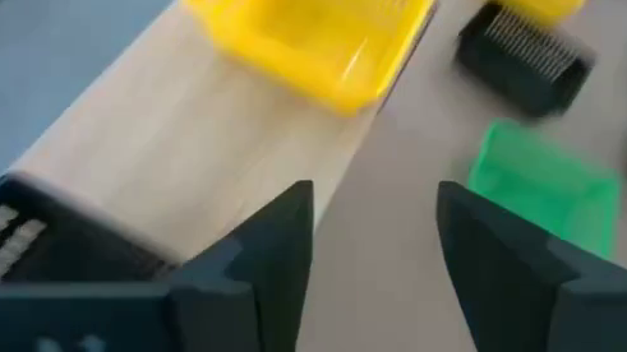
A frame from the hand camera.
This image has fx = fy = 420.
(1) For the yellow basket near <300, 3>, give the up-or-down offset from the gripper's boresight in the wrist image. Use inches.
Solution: up: 1.3in
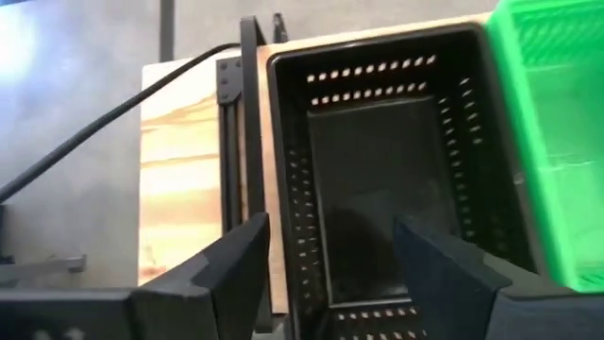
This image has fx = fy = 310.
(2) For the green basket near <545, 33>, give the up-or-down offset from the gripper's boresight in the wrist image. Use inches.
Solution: up: 2.9in
